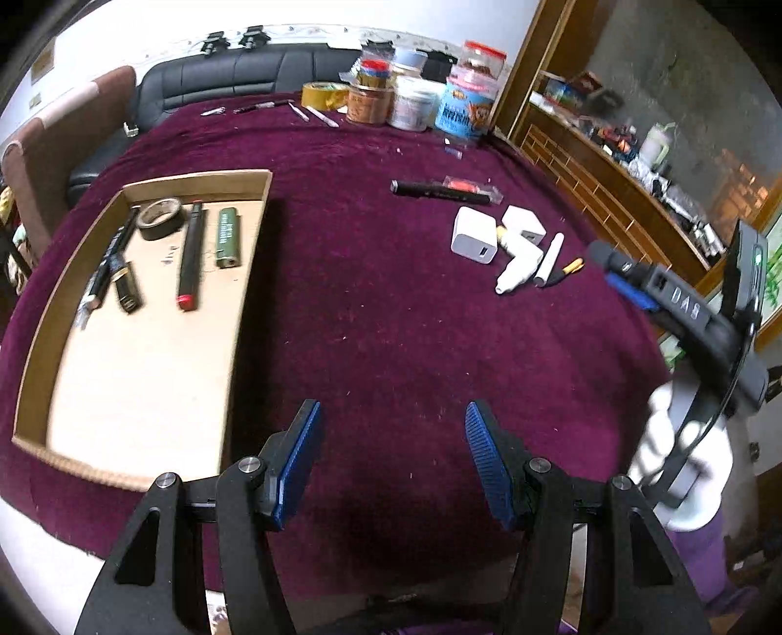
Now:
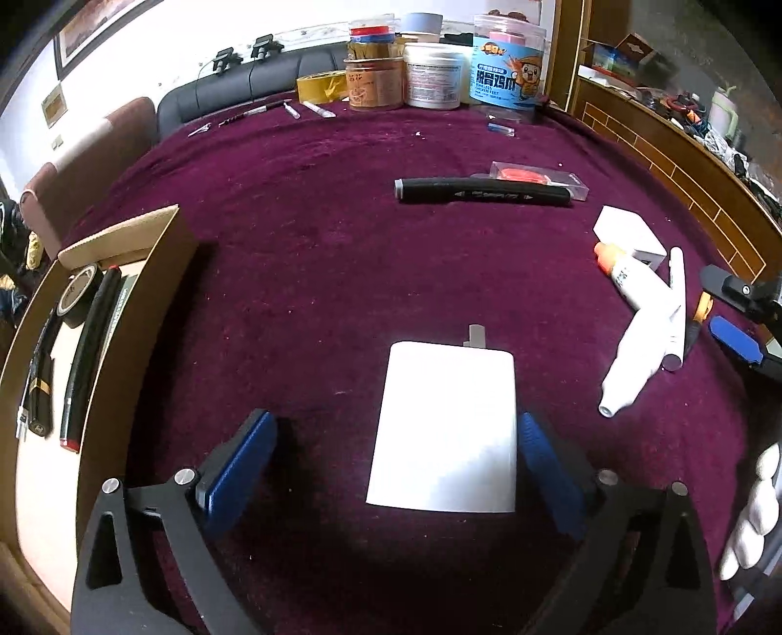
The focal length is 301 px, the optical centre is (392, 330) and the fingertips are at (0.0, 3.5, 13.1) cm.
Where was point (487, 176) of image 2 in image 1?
[441, 184]
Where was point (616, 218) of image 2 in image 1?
[515, 213]
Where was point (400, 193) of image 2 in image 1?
[394, 189]
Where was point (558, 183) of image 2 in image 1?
[484, 192]
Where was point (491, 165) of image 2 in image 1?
[445, 177]
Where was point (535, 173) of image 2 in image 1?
[471, 184]
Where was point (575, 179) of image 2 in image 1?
[495, 190]
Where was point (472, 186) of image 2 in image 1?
[434, 189]
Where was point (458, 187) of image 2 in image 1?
[427, 189]
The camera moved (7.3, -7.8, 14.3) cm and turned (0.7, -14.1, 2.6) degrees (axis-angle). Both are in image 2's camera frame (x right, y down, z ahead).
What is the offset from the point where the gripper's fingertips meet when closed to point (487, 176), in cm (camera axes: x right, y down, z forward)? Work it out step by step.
Same point in image 1: (441, 184)
Lens distortion: too large to triangulate
Depth by eye ≈ 21.9 cm
Right of the camera ≈ 7.9 cm
Down from the camera ≈ -12.9 cm
Offset = (right, down, depth) - fingertips = (7.9, -12.9, 21.9) - (0.0, 3.5, 13.1) = (7.9, -16.4, 8.8) cm
If I closed now, would that point be between the fingertips? no
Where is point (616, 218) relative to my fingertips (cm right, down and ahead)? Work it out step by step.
Same point in image 1: (515, 213)
Lens distortion: large, but it has little effect on this depth
Corrected for the turn = (515, 213) rotated by (-0.7, 14.1, -2.6) degrees = (606, 193)
Disparity in y = 193 - 218 = -25 px
Pixels from centre = 193 - 330 = -137 px
Depth = (focal length * move down - pixels from centre * move ahead) / disparity = (301 * (-7.8) - (-137) * 14.3) / (-25) = (-2347.8 - (-1959.1)) / (-25) = -388.7 / (-25) = 15.5 cm
Right of the camera ≈ 15.5 cm
Down from the camera ≈ -7.8 cm
Offset = (right, down, depth) - fingertips = (15.5, -7.8, 15.5) - (0.0, 3.5, 13.1) = (15.5, -11.3, 2.4) cm
If I closed now, would that point be between the fingertips? no
